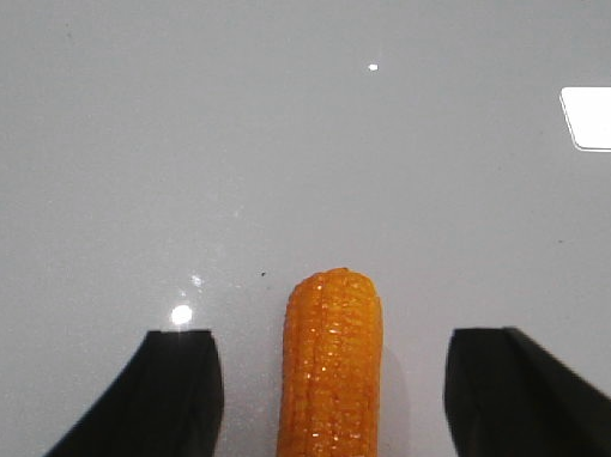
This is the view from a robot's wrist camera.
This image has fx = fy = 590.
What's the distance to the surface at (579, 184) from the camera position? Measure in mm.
352 mm
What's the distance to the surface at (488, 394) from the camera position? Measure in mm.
93 mm
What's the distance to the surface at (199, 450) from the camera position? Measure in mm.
93 mm
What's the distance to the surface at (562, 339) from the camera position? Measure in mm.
291 mm
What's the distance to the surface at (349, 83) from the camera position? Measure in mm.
415 mm
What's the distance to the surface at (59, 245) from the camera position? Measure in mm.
331 mm
